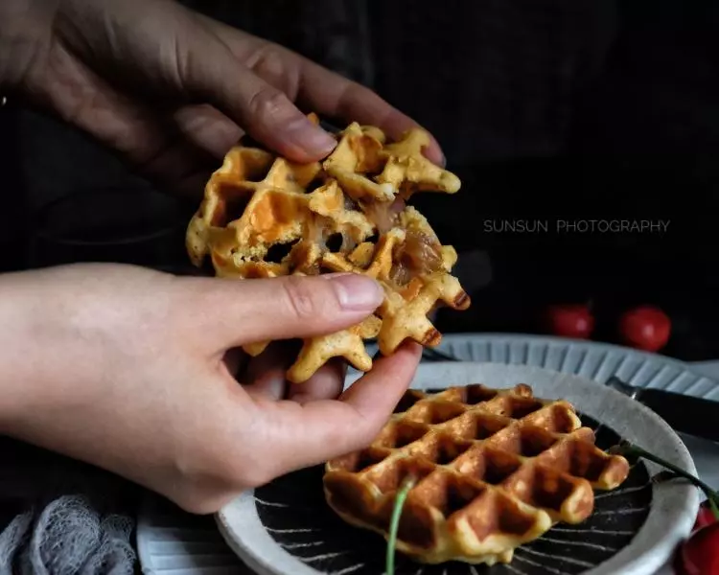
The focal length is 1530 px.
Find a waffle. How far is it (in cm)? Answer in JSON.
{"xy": [473, 473], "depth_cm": 54.1}
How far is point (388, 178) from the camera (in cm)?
55.9
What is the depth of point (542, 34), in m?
0.795
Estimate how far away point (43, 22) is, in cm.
68.6
